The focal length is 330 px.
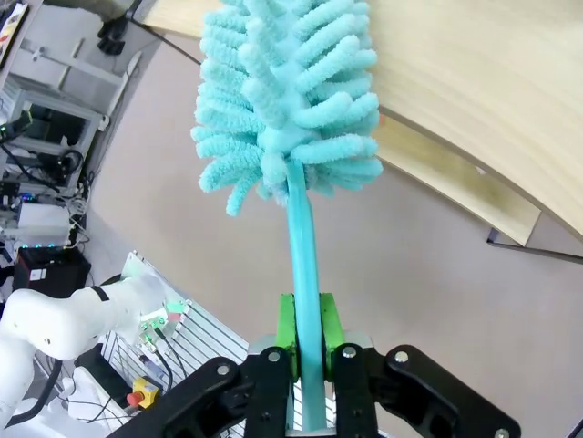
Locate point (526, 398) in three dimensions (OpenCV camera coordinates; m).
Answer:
(0.404, 0.295, 0.403)

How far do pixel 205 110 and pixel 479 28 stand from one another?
0.166 meters

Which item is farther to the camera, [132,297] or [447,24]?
[132,297]

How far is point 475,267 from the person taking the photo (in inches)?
17.63

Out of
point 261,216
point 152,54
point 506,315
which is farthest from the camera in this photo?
point 152,54

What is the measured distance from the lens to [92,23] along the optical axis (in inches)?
83.95

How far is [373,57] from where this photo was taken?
0.473 ft

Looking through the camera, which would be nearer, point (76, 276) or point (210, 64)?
point (210, 64)

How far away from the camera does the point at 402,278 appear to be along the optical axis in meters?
0.487

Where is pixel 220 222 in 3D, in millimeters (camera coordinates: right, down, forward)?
(-131, -7, 594)

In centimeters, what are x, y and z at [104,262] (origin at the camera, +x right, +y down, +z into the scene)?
(-121.2, 23.3, 187.3)

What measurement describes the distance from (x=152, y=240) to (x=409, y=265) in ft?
1.660

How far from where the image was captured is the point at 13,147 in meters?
1.335

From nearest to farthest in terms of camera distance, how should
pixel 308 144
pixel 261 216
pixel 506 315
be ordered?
pixel 308 144
pixel 506 315
pixel 261 216

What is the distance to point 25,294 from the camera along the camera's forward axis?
19.40 inches

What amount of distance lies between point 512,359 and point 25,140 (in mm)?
2250

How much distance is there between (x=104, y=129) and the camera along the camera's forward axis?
188.9 cm

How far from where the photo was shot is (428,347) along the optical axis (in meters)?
0.470

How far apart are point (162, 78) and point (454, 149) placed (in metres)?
0.687

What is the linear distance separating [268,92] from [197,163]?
0.512m

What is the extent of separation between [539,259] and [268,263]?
0.455 m

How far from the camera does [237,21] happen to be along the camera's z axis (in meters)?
0.149

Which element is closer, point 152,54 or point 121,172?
point 121,172
